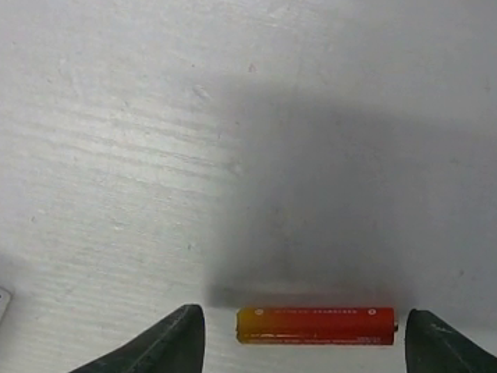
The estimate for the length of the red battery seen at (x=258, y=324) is 4.3 cm.
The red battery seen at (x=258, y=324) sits 15.1 cm from the camera.
